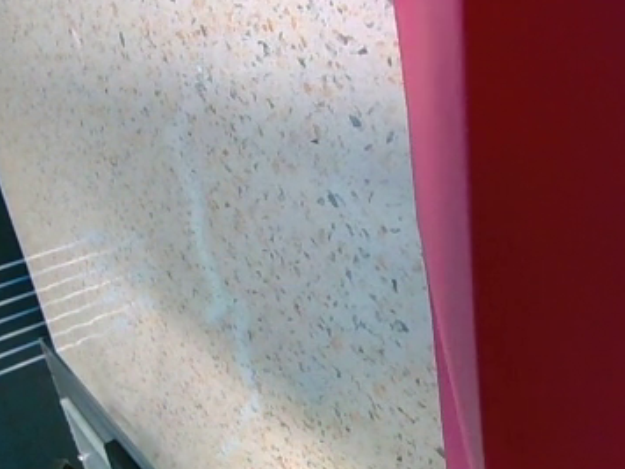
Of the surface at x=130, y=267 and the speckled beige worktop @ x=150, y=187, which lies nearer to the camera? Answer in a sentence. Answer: The speckled beige worktop @ x=150, y=187 is closer.
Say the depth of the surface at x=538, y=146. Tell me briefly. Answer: About 11.8 centimetres.
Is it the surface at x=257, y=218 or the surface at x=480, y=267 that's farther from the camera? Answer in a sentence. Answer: The surface at x=257, y=218 is the farther one.
